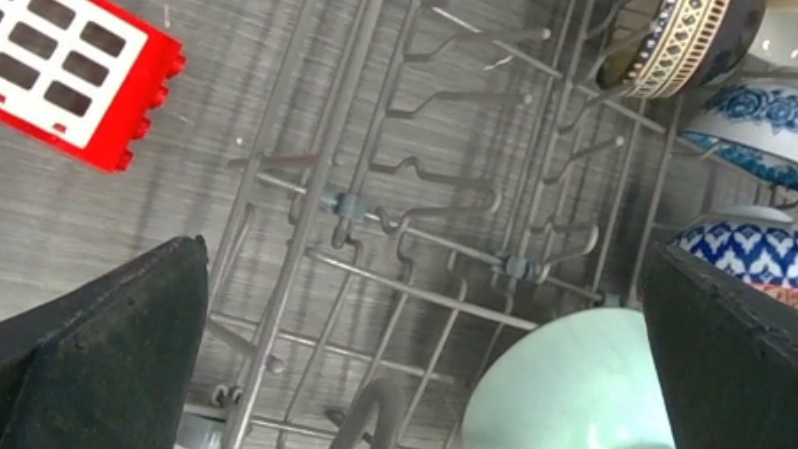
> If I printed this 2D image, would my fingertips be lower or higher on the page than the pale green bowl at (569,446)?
Higher.
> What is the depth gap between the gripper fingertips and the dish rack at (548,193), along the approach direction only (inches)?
8 in.
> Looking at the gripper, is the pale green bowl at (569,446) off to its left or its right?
Right.
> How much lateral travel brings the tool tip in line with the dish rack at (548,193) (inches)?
3 in right.
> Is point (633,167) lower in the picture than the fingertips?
No.
